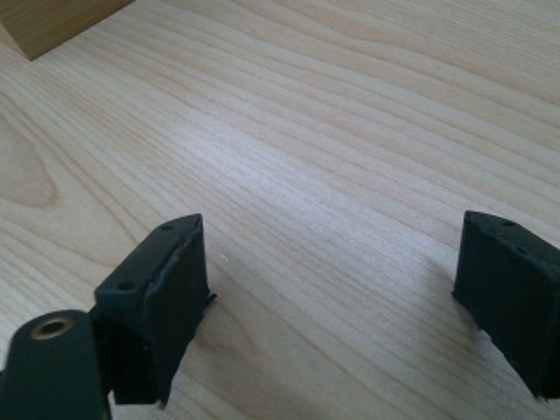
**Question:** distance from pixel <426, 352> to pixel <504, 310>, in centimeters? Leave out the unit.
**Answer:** 2.9

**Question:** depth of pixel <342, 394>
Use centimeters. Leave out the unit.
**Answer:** 9.1

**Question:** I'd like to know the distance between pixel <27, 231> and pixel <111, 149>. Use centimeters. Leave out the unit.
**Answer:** 3.6

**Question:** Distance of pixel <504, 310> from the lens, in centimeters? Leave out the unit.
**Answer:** 7.1

